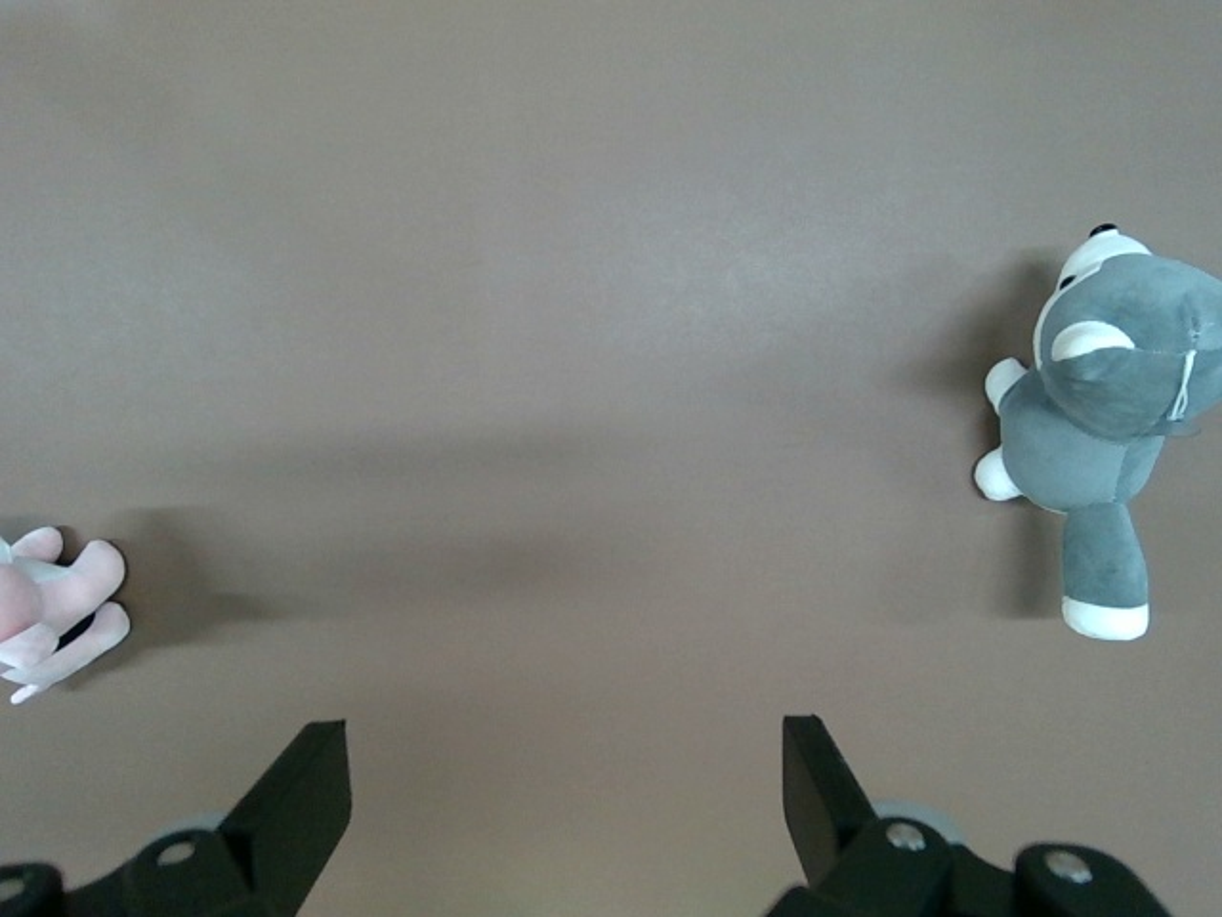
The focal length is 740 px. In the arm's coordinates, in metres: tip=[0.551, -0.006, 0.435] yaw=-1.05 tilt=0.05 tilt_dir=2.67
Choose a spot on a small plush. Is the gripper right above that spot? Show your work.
Small plush: pixel (1121, 377)
Where the gripper would land: (618, 458)
Error right in the picture ≈ 0.305 m
Error up in the picture ≈ 0.066 m
Picture right, in the arm's axes = (cos(yaw), sin(yaw)) = (cos(-1.05), sin(-1.05)) = (0.498, -0.867)
Picture up, in the arm's axes = (-sin(yaw), cos(yaw)) = (0.867, 0.498)
Move = error right * picture right + error up * picture up = 0.305 * (0.498, -0.867) + 0.066 * (0.867, 0.498) = (0.209, -0.232) m
New position = tip + move = (0.551, -0.006) + (0.209, -0.232) = (0.760, -0.238) m
Length of the move = sqrt(0.209^2 + (-0.232)^2) = 0.312 m
Lined up (within 0.02 m)? 0.312 >= 0.02, so no
